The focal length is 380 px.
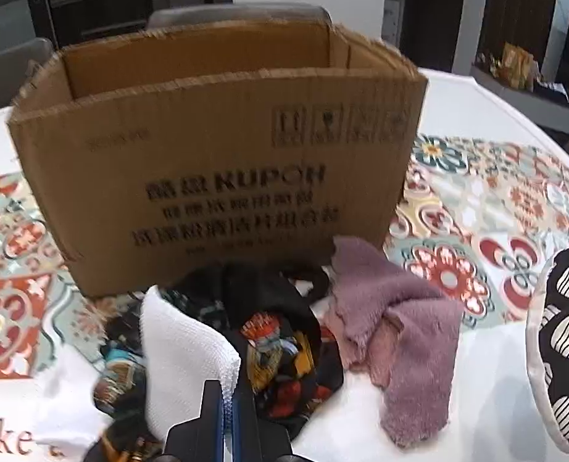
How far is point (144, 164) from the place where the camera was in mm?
191

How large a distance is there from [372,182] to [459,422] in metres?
0.164

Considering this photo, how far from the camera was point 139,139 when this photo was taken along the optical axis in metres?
0.180

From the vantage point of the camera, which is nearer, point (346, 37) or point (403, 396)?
point (403, 396)

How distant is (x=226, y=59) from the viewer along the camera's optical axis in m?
0.301

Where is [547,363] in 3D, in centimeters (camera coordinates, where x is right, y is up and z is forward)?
(12.4, -5.2, 13.6)

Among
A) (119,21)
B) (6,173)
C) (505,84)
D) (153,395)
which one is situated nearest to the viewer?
(153,395)

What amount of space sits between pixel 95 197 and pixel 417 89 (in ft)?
0.632

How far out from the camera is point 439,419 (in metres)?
0.188

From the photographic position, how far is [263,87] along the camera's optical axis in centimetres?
18.0

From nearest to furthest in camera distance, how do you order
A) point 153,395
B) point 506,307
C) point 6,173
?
1. point 153,395
2. point 506,307
3. point 6,173

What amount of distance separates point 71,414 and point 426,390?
0.208 metres

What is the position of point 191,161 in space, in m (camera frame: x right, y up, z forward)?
(-0.049, 0.038, 0.199)

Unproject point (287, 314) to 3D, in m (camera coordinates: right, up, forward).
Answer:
(0.002, -0.044, 0.199)

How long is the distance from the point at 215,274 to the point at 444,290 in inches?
7.19

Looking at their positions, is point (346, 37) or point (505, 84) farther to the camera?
point (505, 84)

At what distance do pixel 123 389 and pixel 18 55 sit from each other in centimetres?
76.2

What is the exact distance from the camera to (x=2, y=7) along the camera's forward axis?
107.3 centimetres

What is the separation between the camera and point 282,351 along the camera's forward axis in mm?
181

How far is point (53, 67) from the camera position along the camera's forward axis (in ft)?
0.759

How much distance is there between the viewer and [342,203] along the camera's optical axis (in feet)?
0.811

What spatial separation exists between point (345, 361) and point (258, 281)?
0.076 m

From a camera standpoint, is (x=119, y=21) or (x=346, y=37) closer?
(x=346, y=37)
